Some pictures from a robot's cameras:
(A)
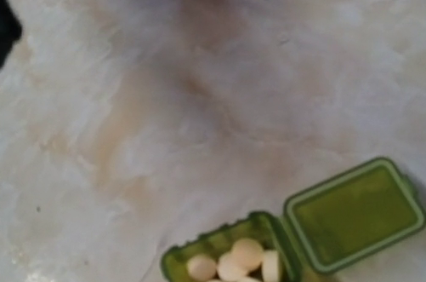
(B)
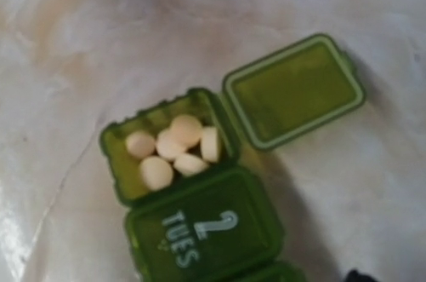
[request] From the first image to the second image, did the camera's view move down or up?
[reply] Down.
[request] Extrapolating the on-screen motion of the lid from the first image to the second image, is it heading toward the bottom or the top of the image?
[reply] The top.
